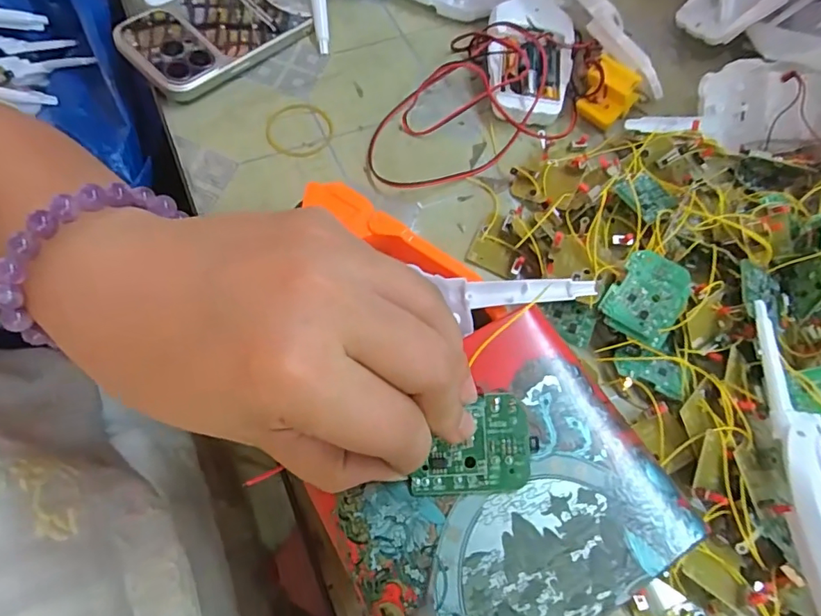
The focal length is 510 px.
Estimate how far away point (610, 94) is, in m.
0.364
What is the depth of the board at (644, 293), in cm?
28.7
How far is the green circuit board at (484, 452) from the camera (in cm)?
18.3
